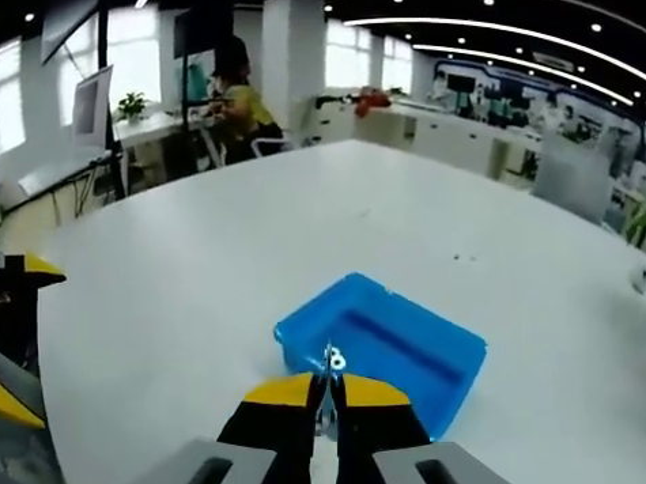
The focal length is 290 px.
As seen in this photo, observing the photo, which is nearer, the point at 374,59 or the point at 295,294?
the point at 295,294

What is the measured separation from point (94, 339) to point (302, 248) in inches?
13.20

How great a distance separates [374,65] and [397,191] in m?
6.055

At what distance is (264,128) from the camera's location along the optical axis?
205.5 cm

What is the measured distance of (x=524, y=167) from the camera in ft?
11.878

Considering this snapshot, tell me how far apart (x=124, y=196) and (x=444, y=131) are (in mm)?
2522

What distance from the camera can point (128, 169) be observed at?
169.7 cm

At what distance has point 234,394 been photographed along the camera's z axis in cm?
23.5

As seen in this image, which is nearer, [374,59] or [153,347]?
[153,347]

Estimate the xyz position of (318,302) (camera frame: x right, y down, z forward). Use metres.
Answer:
(-0.004, 0.060, 0.282)

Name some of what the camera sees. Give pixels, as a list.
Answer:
- pinched washer (337,360)

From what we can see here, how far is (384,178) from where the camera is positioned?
0.747 meters

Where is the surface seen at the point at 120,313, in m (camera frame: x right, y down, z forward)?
(-0.265, 0.096, 0.301)

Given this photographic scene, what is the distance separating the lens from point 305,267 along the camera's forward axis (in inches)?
16.18

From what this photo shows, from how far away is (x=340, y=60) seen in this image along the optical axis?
4.910 meters

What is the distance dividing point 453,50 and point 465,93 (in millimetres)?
1263

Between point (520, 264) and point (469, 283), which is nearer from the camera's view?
point (469, 283)

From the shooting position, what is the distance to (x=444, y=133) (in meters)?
2.359
